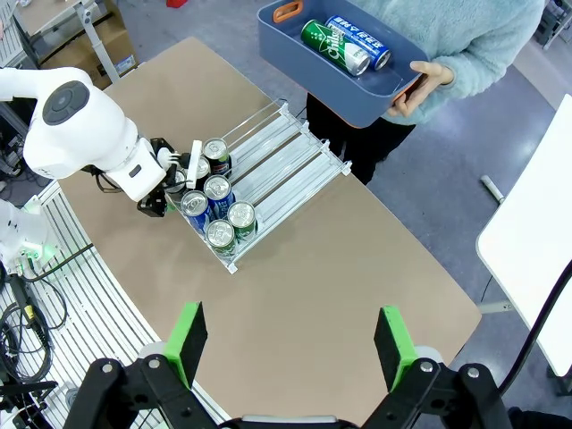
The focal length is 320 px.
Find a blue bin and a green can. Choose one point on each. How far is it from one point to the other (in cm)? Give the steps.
Blue bin: pixel (360, 98), depth ≈ 50.5 cm
Green can: pixel (241, 214), depth ≈ 58.6 cm
Offset in the image plane ≈ 28.4 cm
Depth offset = 58.6 - 50.5 = 8.1 cm
Total distance = √(offset in the image plane² + depth offset²) = √(28.4² + 8.1²) = 29.5 cm
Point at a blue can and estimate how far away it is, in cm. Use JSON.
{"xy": [378, 51], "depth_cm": 54.8}
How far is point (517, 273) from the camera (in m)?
0.740
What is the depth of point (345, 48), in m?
0.552
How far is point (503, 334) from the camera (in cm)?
157.0
